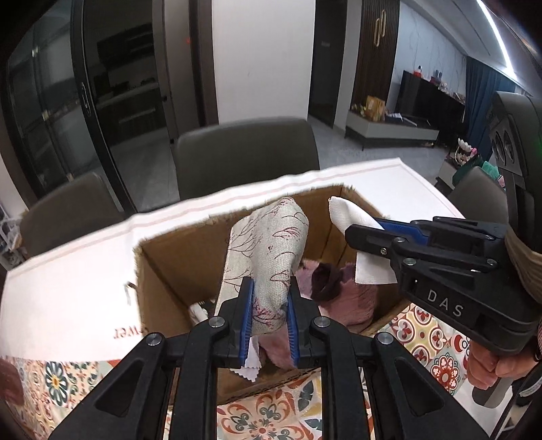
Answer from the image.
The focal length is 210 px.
range to the surface at (x=146, y=313): 13 centimetres
the surface at (x=173, y=132) compared to the surface at (x=326, y=101), nearer: the surface at (x=173, y=132)
the surface at (x=420, y=101) / the surface at (x=326, y=101) distance: 157 centimetres
the surface at (x=420, y=101) depth (from camera): 210 centimetres
the surface at (x=354, y=135) depth (from camera): 222 centimetres
